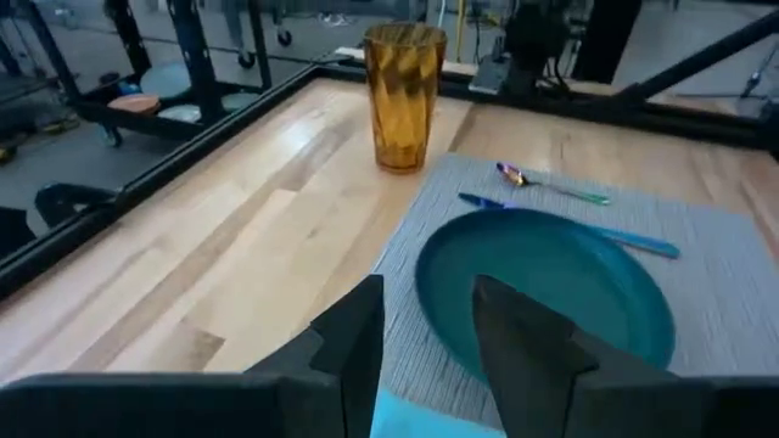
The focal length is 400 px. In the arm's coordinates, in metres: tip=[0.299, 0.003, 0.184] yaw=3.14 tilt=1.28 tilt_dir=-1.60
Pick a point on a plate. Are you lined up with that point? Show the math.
Plate: at (520, 245)
Where the gripper would land, going straight down: below the picture
Gap right in the picture ≈ 0.134 m
Gap up in the picture ≈ 0.234 m
Picture right, in the arm's axes = (cos(yaw), sin(yaw)) = (cos(3.14), sin(3.14)) = (-1.000, 0.002)
Picture up, in the arm's axes = (-sin(yaw), cos(yaw)) = (-0.002, -1.000)
Move = gap right * picture right + gap up * picture up = 0.134 * (-1.000, 0.002) + 0.234 * (-0.002, -1.000) = (-0.134, -0.234) m
Target = tip + move = (0.299, 0.003) + (-0.134, -0.234) = (0.165, -0.231) m
Distance to move = sqrt((-0.134)^2 + (-0.234)^2) = 0.270 m
Lined up (within 0.02 m)? 0.270 >= 0.02, so no
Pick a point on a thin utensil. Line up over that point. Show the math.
Thin utensil: at (509, 172)
Where the gripper would land, going straight down: below the picture
Gap right in the picture ≈ 0.156 m
Gap up in the picture ≈ 0.380 m
Picture right, in the arm's axes = (cos(yaw), sin(yaw)) = (cos(3.14), sin(3.14)) = (-1.000, 0.002)
Picture up, in the arm's axes = (-sin(yaw), cos(yaw)) = (-0.002, -1.000)
Move = gap right * picture right + gap up * picture up = 0.156 * (-1.000, 0.002) + 0.380 * (-0.002, -1.000) = (-0.157, -0.380) m
Target = tip + move = (0.299, 0.003) + (-0.157, -0.380) = (0.142, -0.377) m
Distance to move = sqrt((-0.157)^2 + (-0.380)^2) = 0.411 m
Lined up before moving (within 0.02 m)? 0.411 >= 0.02, so no
